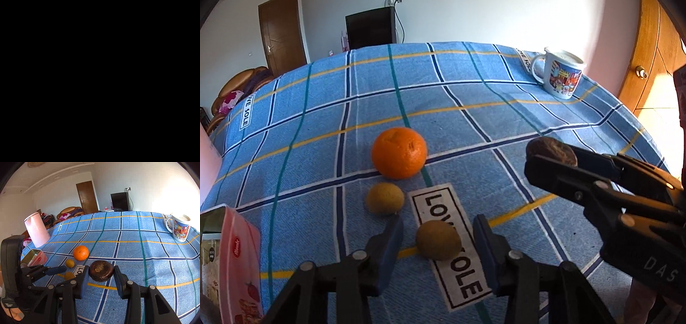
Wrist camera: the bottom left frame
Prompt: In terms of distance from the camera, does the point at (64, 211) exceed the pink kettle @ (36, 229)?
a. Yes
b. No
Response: a

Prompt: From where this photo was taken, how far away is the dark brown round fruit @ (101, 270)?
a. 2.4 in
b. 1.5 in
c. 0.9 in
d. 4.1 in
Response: d

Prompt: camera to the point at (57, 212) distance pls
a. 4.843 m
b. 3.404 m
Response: b

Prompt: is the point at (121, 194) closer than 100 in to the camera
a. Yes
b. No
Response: a

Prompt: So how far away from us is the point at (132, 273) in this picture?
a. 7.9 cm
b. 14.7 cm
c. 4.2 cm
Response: b

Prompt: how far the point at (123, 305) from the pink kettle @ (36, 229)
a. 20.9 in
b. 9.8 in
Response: a

